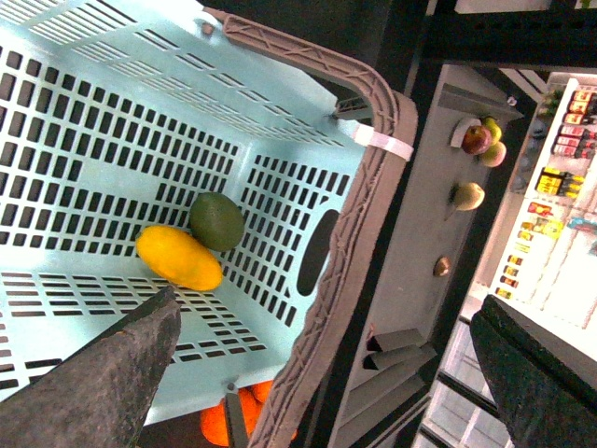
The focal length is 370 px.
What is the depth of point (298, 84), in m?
0.266
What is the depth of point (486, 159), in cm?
114.2
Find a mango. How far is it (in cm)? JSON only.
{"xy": [180, 258], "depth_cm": 42.1}
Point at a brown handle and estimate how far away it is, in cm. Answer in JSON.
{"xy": [345, 253], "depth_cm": 21.3}
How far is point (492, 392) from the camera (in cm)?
9.4
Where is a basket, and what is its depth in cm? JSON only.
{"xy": [93, 112], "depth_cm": 36.1}
